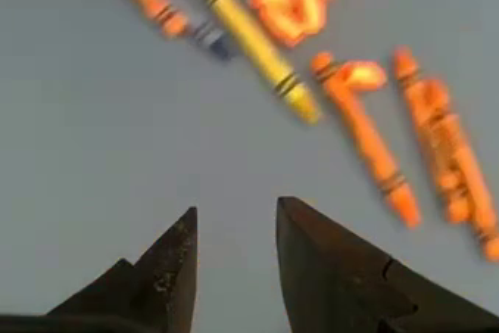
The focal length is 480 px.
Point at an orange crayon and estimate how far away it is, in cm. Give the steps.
Position in the image: (374, 152)
Edges: (318, 55), (416, 224)
Apparent size = √((416 − 318)² + (224 − 55)²) = 195 px
Physical size ≈ 9.1 cm
Depth = focal length × physical size ÷ apparent size = 480 × 9.1 ÷ 195 = 22.4 cm
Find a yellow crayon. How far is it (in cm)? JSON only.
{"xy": [240, 22], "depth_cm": 23.7}
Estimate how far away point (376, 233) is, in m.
0.208
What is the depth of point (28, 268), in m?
0.180
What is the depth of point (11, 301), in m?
0.175
